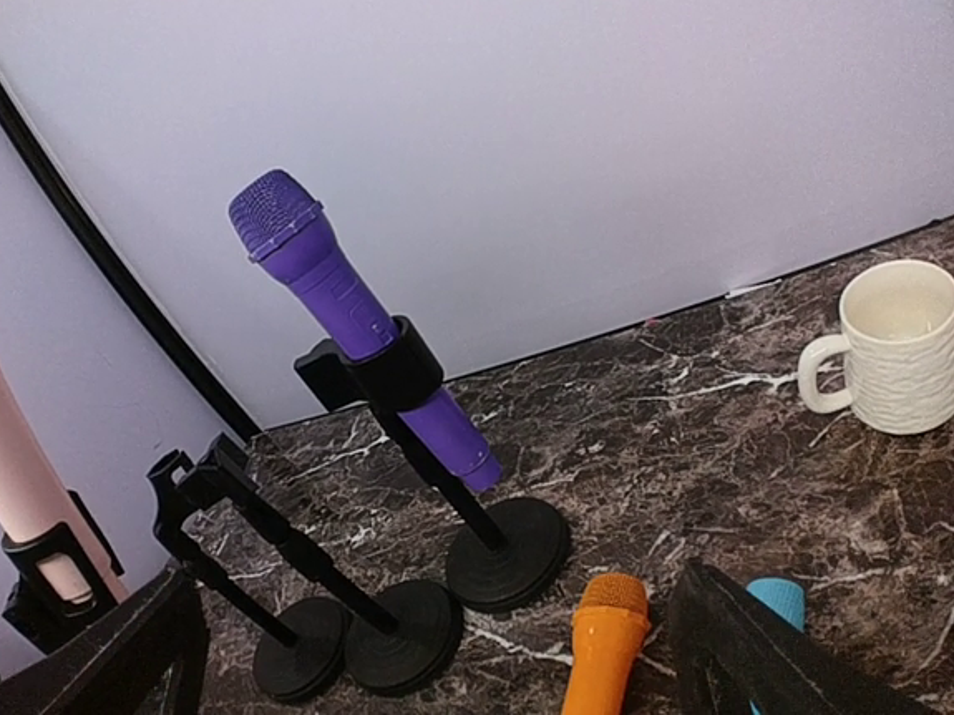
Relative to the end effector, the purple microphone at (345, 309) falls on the left.
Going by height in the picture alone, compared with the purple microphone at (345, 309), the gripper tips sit lower.
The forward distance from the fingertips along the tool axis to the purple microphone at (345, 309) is 212 millimeters.
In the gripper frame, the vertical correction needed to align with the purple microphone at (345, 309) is 38 millimeters down.
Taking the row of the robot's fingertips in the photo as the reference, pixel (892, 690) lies below it.
